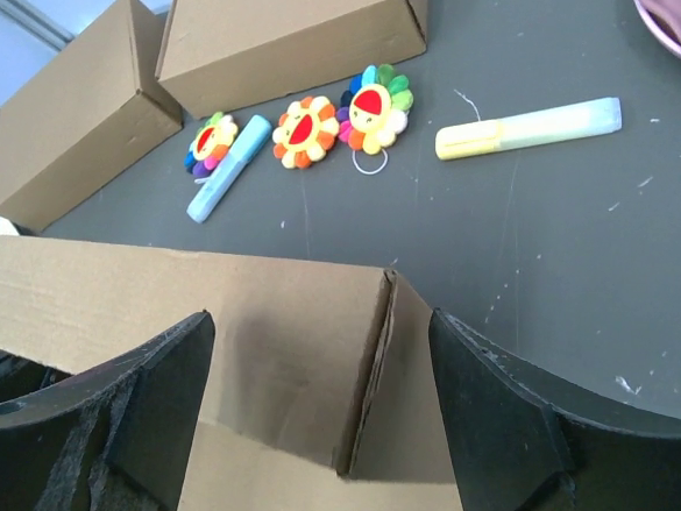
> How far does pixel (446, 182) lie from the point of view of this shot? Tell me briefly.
Pixel (446, 182) appears at a camera distance of 13.3 in.
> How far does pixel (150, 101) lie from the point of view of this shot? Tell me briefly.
Pixel (150, 101) appears at a camera distance of 18.5 in.
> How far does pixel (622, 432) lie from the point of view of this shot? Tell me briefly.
Pixel (622, 432) appears at a camera distance of 2.3 in.
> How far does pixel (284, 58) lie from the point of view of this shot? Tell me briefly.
Pixel (284, 58) appears at a camera distance of 15.8 in.
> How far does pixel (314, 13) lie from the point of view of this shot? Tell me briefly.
Pixel (314, 13) appears at a camera distance of 14.6 in.
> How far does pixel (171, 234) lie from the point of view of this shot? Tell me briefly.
Pixel (171, 234) appears at a camera distance of 18.2 in.
